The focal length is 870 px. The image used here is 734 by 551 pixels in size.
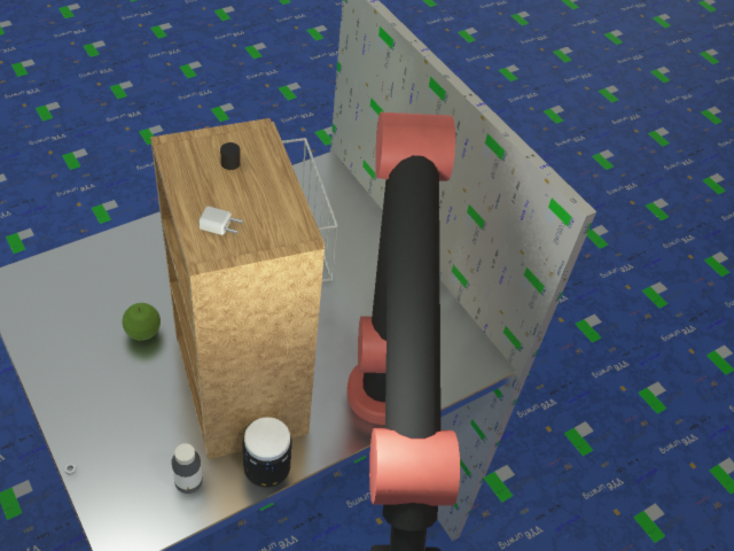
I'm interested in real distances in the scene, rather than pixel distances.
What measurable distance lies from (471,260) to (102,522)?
76.9 cm

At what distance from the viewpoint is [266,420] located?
136.9cm

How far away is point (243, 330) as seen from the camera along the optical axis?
1.189 m

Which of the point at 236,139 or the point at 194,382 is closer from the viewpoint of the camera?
the point at 236,139

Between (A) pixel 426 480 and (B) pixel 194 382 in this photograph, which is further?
(B) pixel 194 382

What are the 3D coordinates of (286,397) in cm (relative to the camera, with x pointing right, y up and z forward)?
(-12.6, -19.1, 136.1)

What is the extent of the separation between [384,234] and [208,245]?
0.961 feet

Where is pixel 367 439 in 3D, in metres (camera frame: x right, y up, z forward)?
(0.001, -0.276, 1.479)

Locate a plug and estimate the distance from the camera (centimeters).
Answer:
(217, 220), 110.3 centimeters

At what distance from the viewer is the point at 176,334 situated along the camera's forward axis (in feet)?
5.141

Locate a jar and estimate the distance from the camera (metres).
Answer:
[266, 451], 1.334 metres

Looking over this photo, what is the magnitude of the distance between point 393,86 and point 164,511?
841mm

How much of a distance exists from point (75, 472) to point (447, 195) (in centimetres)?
79.1

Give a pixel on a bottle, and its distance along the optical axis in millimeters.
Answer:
(187, 468), 1331 millimeters

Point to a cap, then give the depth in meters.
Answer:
(229, 156), 1.173 meters

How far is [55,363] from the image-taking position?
151.5cm

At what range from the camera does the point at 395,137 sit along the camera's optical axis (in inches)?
46.58

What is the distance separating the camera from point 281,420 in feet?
4.626

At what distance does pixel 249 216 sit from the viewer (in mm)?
1140

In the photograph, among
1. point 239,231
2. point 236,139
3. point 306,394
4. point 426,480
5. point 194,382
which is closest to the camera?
point 426,480

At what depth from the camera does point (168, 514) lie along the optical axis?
1.359 metres
